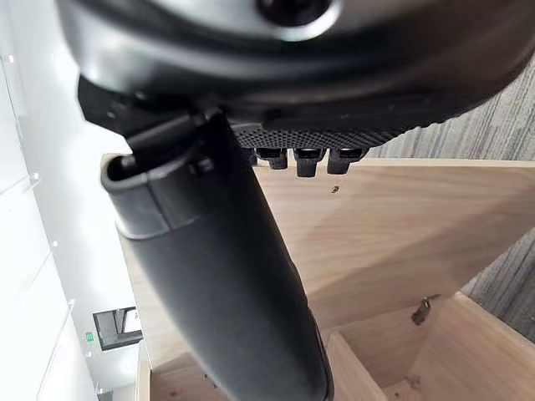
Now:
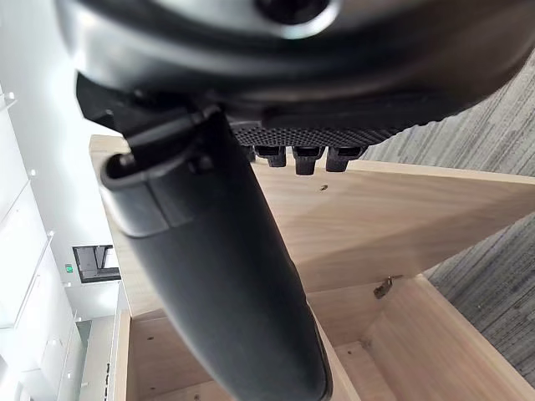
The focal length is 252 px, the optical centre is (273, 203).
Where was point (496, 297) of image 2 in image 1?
out of view
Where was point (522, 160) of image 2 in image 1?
out of view
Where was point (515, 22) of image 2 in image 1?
on the gripper
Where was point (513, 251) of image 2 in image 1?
out of view
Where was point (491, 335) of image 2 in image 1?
out of view
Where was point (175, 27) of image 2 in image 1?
on the gripper
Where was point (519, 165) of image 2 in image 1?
out of view
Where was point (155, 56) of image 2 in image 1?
on the gripper
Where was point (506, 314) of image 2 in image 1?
out of view
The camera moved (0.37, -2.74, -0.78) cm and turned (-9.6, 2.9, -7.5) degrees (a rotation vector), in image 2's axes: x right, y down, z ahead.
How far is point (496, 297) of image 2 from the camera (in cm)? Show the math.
Same point in image 1: out of view, so can't triangulate
Depth ≈ 63.5 cm
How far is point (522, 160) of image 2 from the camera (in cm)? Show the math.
Same point in image 1: out of view, so can't triangulate
Depth ≈ 58.4 cm
